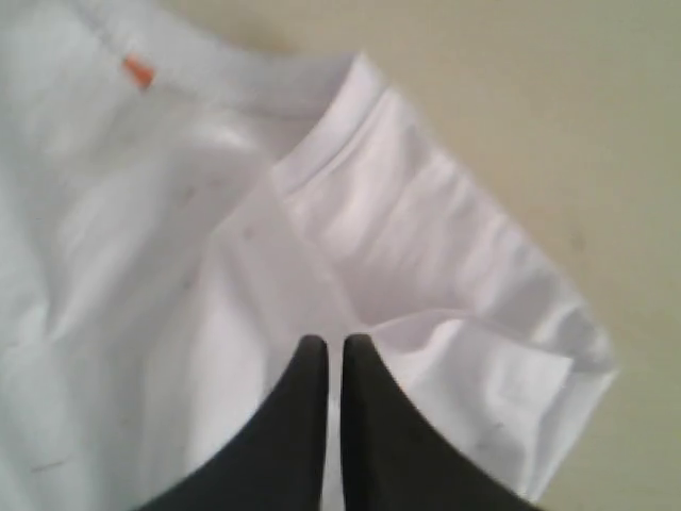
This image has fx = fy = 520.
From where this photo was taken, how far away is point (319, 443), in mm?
77 mm

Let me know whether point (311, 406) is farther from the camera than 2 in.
yes

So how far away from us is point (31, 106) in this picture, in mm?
242 mm

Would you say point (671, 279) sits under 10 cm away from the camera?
no

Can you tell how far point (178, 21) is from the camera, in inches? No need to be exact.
10 in

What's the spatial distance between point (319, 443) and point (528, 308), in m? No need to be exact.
0.17 m

